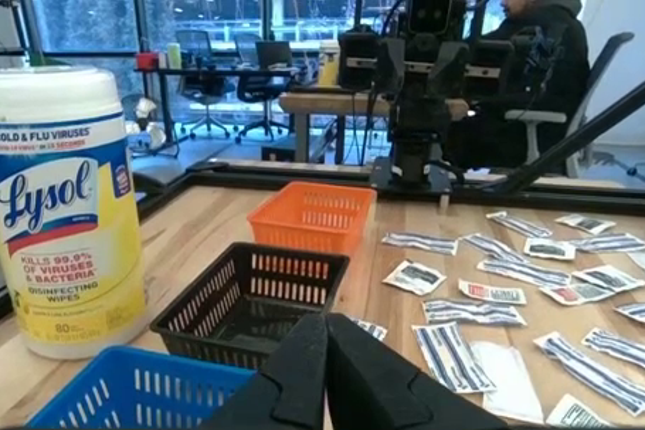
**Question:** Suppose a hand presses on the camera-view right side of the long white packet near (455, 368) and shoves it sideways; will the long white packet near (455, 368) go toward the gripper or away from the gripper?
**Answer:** toward the gripper

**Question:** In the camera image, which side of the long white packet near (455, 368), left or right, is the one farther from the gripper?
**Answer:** right

